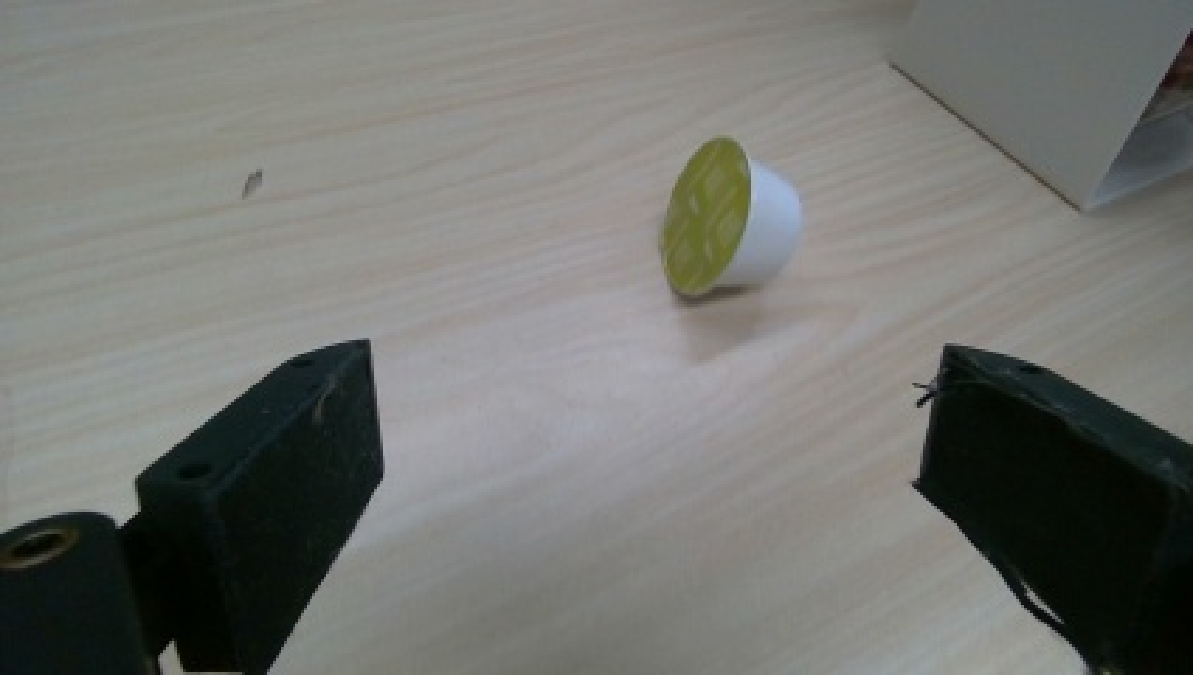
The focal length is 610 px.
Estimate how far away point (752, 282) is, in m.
0.21
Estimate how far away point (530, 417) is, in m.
0.19
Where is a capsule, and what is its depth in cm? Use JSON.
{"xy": [732, 215], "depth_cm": 19.6}
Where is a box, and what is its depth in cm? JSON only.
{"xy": [1045, 85], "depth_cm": 26.6}
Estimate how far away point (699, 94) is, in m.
0.30
